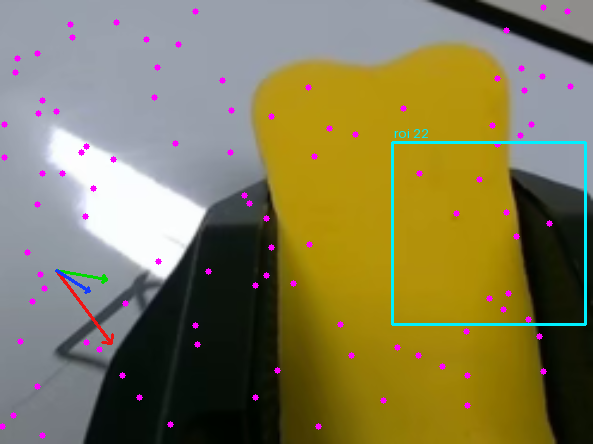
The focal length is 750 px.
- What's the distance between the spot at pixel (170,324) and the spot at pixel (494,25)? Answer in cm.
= 9.3
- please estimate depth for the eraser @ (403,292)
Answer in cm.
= 8.4
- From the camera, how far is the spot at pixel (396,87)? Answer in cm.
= 9.3
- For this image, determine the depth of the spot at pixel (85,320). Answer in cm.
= 13.3
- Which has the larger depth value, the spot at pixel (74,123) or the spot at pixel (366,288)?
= spot at pixel (74,123)
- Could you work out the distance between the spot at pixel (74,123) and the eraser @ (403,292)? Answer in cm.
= 8.8
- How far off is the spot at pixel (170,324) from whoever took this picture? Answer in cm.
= 7.3
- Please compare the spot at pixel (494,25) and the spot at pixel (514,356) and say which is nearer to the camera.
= spot at pixel (514,356)
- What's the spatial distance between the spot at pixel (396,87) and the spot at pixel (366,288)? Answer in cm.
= 2.6
